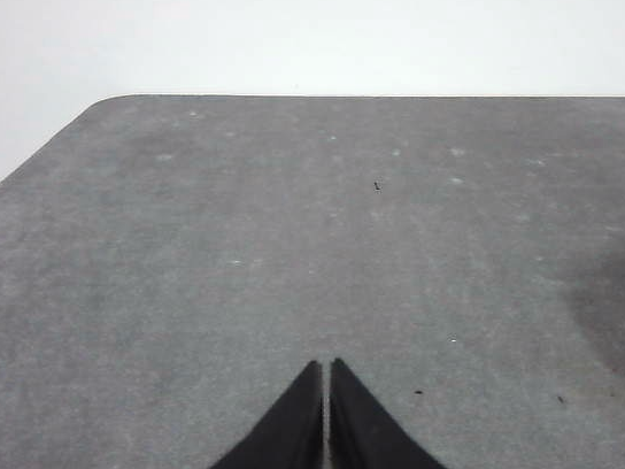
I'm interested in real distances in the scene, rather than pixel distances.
The estimated distance from point 563,239 to point 149,145 is 41.1 cm.
The distance from point 23,36 to point 367,231 is 54.6 cm.
Measured from the camera, point 149,145 is 56.1 cm away.
